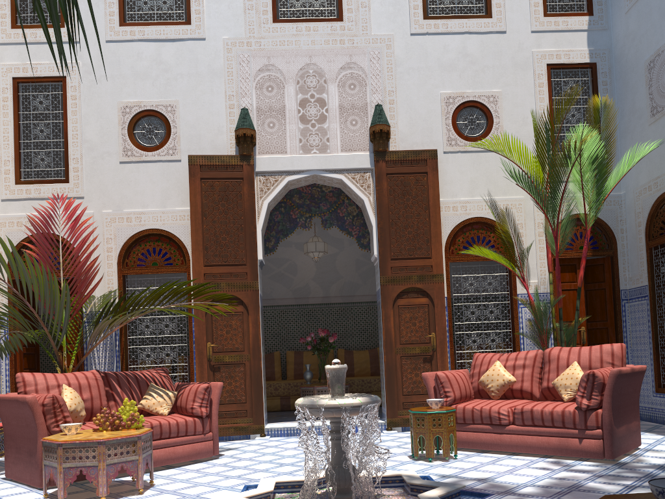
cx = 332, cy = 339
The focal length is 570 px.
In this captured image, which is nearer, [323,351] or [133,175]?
[133,175]

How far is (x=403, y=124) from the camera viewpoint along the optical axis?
521cm

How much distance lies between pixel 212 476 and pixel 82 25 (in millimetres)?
2693

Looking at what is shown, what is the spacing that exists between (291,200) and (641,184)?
10.2 feet

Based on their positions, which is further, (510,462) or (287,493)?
(510,462)

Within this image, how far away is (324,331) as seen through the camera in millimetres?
6007

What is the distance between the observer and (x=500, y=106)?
524cm

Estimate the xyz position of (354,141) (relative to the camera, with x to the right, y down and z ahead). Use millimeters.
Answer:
(204, -1804, 5183)

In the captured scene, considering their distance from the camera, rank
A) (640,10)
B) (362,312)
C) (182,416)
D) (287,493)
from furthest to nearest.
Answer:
(362,312), (640,10), (182,416), (287,493)

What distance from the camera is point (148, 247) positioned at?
5.10 metres

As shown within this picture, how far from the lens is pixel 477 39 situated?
5.27 metres

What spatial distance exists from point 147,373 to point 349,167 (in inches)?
100

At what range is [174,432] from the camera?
3.84 m

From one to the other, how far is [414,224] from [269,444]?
231 centimetres

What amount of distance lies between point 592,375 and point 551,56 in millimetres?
3475

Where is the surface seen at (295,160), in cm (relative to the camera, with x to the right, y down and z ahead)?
(-34, -162, 514)

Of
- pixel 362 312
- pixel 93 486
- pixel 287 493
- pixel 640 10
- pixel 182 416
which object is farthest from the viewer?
pixel 362 312

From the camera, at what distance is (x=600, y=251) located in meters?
5.23

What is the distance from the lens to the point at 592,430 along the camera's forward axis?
132 inches

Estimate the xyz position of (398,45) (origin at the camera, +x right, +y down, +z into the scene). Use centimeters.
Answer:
(61, -270, 524)

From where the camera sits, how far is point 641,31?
485 centimetres

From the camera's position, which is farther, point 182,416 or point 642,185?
point 642,185

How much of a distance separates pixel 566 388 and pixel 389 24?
371 cm
